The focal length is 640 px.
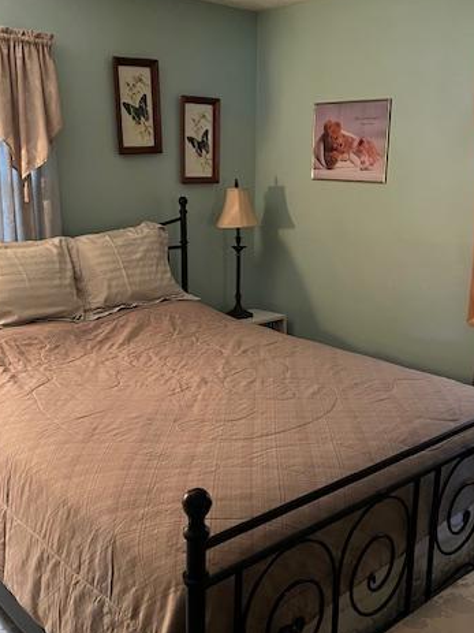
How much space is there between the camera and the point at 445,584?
1883mm

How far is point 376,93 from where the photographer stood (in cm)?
341

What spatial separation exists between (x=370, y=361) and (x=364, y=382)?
0.96 ft

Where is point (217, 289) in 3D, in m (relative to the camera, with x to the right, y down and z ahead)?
(-0.12, -0.17, 4.12)

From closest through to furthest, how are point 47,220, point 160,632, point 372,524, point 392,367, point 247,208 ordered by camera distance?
point 160,632 < point 372,524 < point 392,367 < point 47,220 < point 247,208

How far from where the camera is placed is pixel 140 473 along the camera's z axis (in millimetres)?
1635

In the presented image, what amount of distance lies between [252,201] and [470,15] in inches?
67.7

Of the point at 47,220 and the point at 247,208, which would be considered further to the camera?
the point at 247,208

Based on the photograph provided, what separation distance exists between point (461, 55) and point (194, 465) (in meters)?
2.41

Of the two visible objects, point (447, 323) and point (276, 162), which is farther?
point (276, 162)

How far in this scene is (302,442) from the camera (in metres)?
1.82

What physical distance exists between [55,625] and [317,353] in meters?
1.48

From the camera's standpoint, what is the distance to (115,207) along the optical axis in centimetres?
353

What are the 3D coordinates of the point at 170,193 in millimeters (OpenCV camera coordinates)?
(-390, -717, 3755)

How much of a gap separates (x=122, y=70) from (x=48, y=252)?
1.13 m

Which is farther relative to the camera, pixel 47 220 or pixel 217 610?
pixel 47 220

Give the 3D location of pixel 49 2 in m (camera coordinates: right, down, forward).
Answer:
(-0.90, -1.51, 3.10)

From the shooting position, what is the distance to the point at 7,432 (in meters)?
1.92

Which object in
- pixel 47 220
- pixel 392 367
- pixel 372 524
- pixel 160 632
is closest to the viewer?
pixel 160 632

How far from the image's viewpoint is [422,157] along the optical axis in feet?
10.7

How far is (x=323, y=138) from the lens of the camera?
3713mm

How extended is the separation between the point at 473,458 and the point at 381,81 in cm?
222

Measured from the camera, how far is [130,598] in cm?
136
